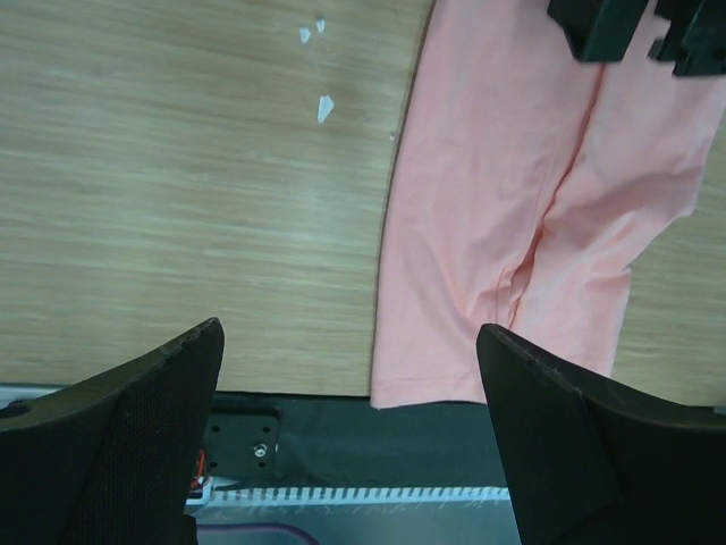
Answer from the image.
Estimate depth: the point at (276, 429). No need to be exact. It's 15 inches away.
depth check: the point at (129, 393) beyond the point at (524, 353)? Answer yes or no. no
Range to the point at (187, 70)? No need to be exact. It's about 10 inches away.
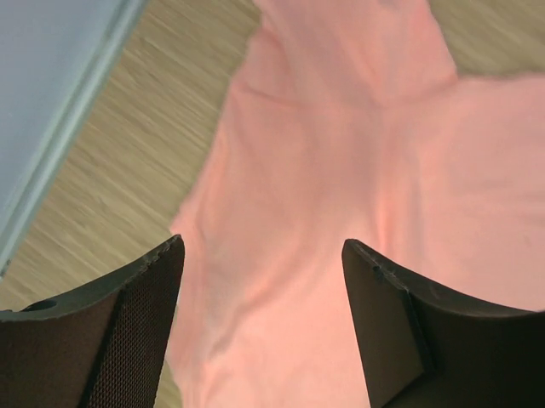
Estimate depth: the point at (358, 150). No need to be exact. It's 12 inches away.
depth check: the point at (435, 119) beyond the point at (436, 320)? Answer yes or no. yes
Range to the point at (461, 225)? No need to be exact. It's about 12 inches away.
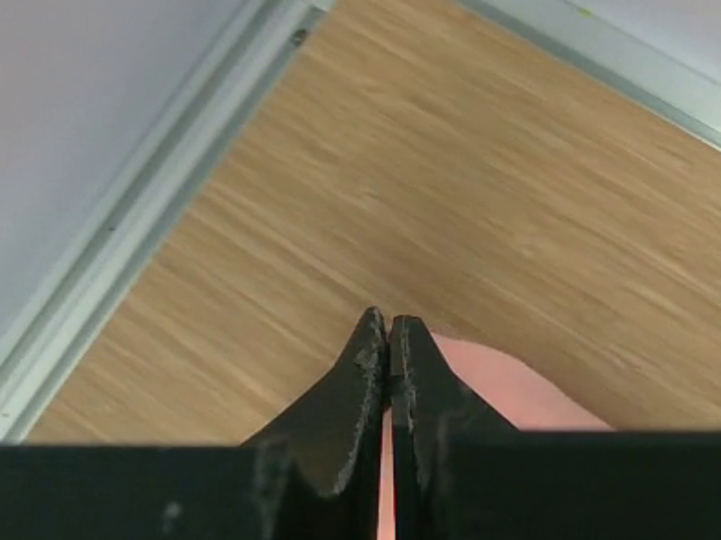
Estimate depth: the point at (522, 233). No need to be exact. It's 13 inches away.
Range to the point at (624, 257)? No need to be exact. It's about 13 inches away.
